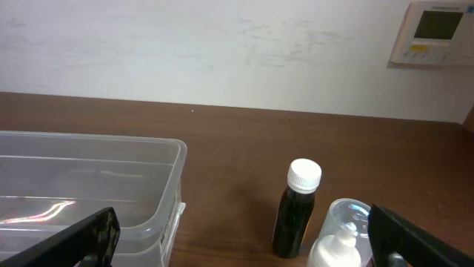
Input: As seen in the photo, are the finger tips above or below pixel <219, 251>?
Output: The finger tips appear above pixel <219, 251> in the photo.
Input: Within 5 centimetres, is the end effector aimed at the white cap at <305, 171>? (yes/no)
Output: No
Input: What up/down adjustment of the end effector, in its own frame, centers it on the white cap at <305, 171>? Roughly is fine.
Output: The gripper should go 0.05 metres down.
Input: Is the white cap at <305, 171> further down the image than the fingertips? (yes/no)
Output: No.
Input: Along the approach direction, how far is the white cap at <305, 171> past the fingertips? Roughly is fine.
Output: The white cap at <305, 171>: 0.12 metres.
